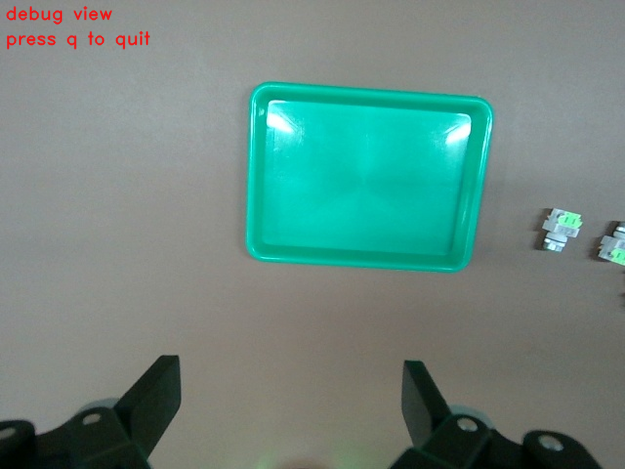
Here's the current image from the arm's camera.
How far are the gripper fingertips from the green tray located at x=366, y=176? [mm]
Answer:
I estimate 432 mm.
